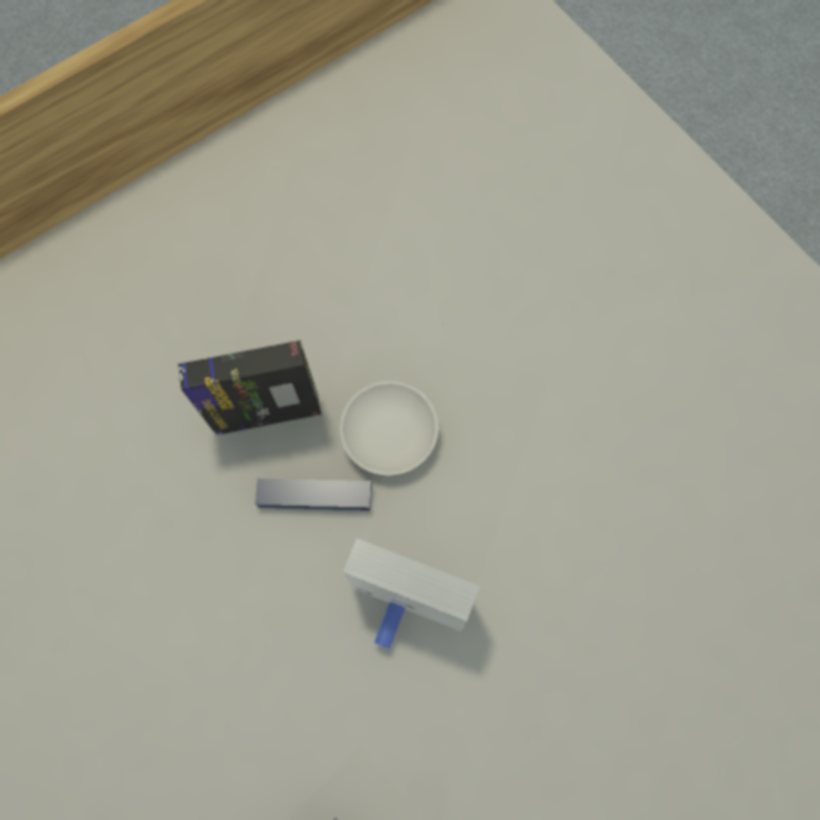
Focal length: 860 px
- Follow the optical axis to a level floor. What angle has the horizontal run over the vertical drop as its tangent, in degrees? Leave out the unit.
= 19
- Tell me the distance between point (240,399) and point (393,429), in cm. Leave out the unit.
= 16.2
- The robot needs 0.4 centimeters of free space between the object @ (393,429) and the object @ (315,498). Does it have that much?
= Yep
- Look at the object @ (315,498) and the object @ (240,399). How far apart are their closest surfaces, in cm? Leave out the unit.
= 5.8
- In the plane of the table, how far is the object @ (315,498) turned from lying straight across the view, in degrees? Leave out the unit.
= 2
